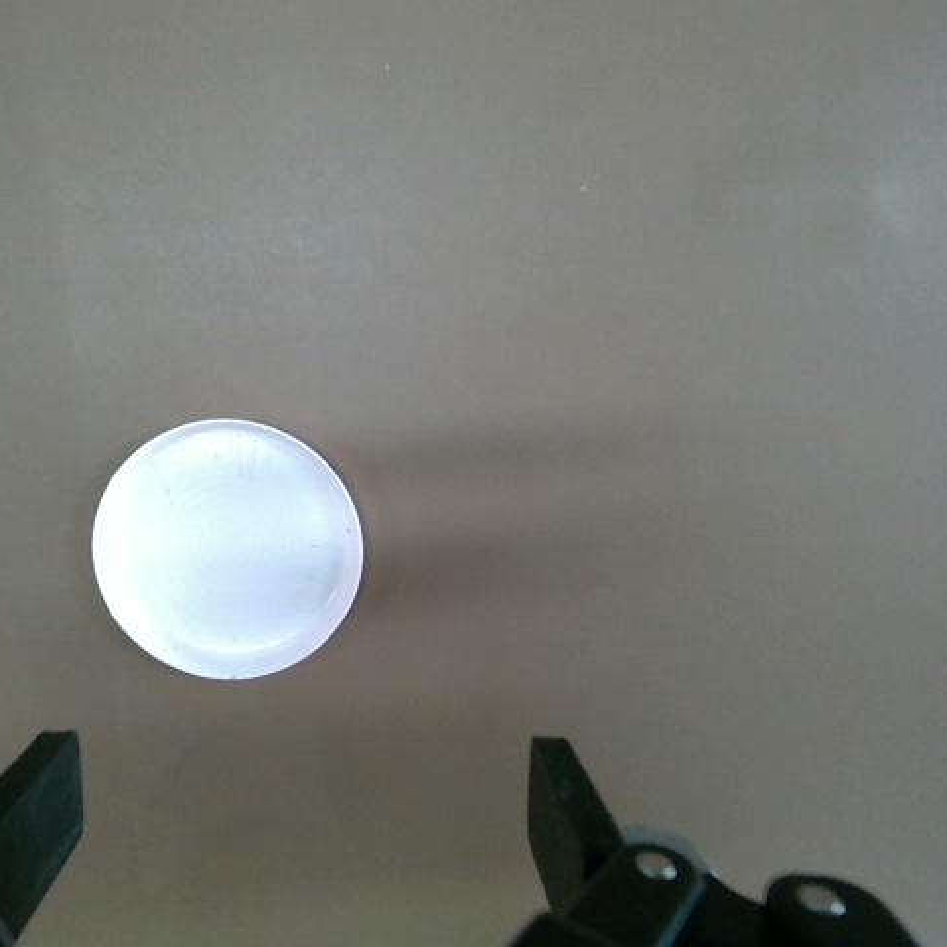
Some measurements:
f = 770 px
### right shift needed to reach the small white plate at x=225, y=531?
No

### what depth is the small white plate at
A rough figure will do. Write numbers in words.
Fifty-four centimetres

